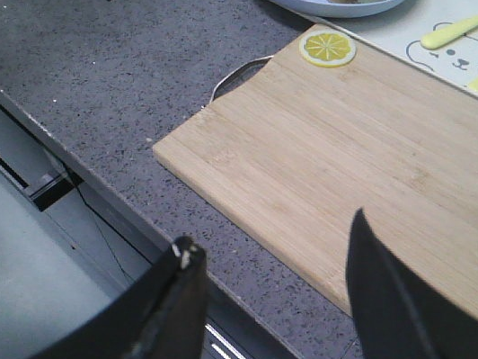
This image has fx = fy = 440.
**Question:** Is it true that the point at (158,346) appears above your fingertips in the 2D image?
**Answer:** No.

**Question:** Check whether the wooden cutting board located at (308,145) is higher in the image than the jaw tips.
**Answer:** Yes.

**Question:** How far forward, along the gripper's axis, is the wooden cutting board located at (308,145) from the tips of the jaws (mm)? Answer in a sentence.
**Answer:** In the gripper's forward direction, the gap from the tips to the wooden cutting board located at (308,145) measures 254 mm.

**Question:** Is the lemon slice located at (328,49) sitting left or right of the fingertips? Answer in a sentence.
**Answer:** The lemon slice located at (328,49) is positioned to the gripper's right.

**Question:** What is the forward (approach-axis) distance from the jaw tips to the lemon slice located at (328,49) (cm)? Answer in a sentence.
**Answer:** The approach depth from the fingertips to the lemon slice located at (328,49) is about 36.0 cm.

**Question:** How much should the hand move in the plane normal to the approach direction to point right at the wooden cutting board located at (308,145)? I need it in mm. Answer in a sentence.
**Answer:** The in-plane displacement from the gripper axis to the wooden cutting board located at (308,145) amounts to 32 mm right and 62 mm down.

